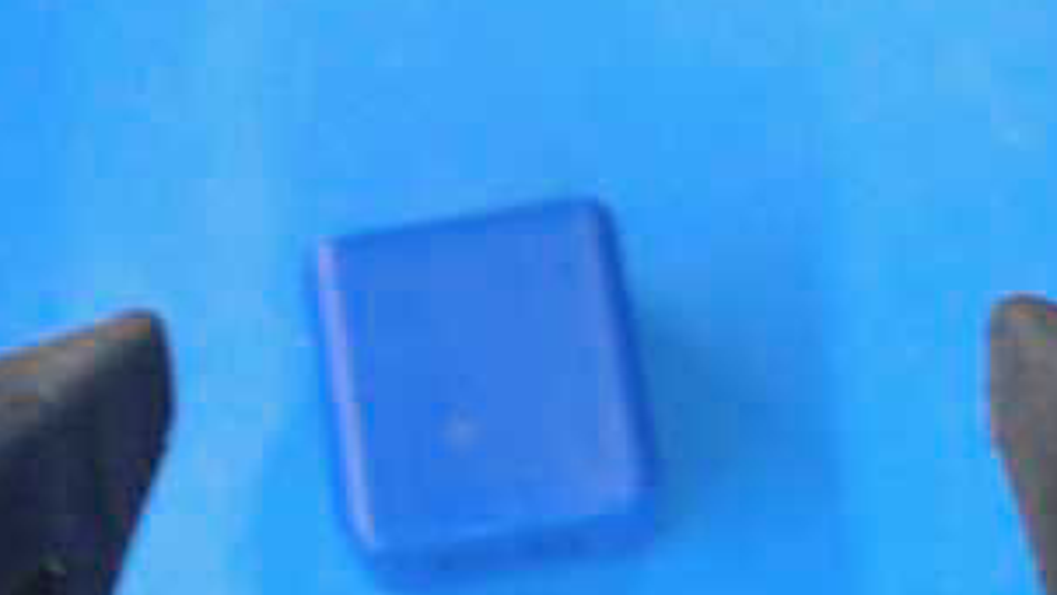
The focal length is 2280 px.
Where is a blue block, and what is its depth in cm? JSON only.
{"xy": [495, 435], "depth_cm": 27.9}
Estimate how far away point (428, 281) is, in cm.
28.4
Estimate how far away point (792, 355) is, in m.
0.32
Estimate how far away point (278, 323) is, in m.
0.32
